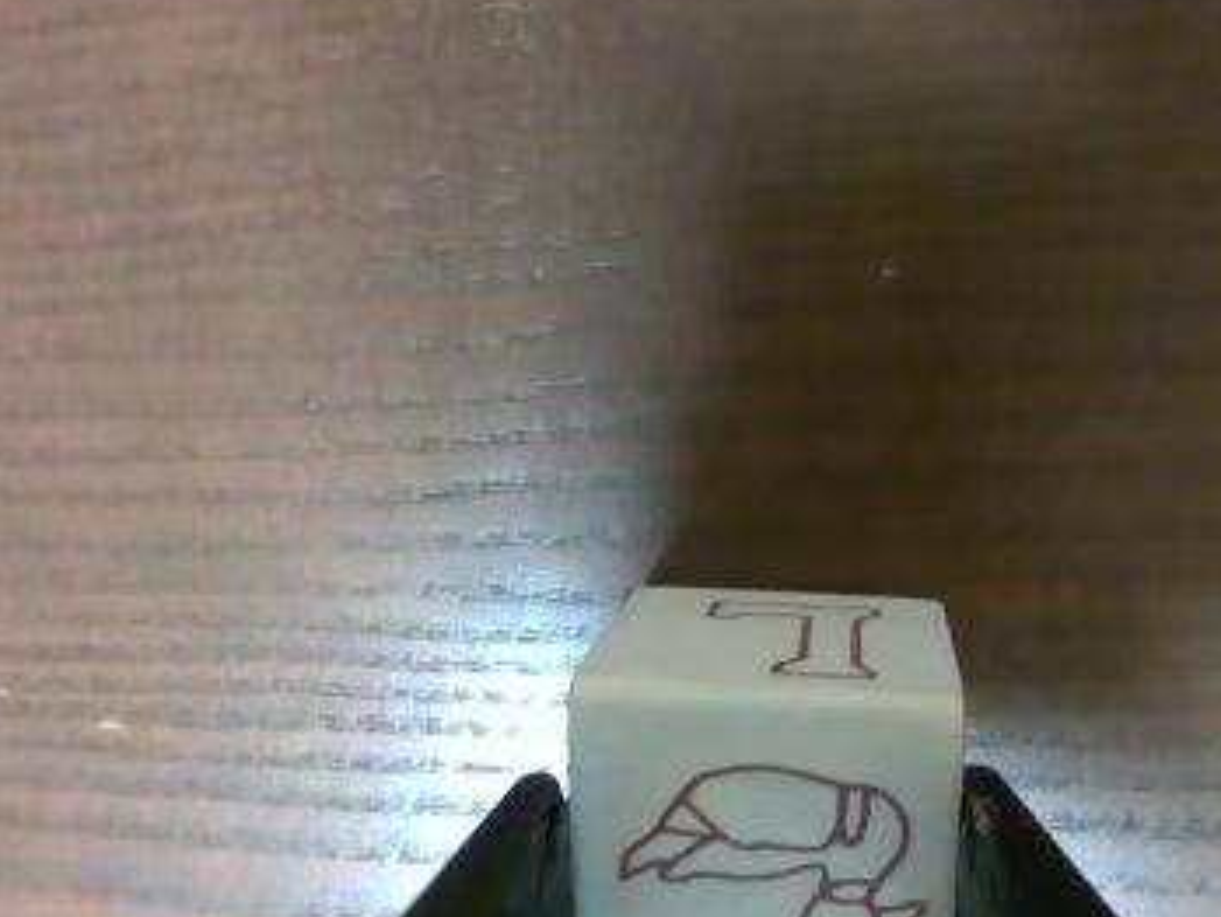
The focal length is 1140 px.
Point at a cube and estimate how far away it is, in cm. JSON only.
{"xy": [764, 768], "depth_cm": 8.5}
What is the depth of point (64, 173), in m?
0.120
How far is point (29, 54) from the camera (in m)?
0.119
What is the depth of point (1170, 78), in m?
0.104
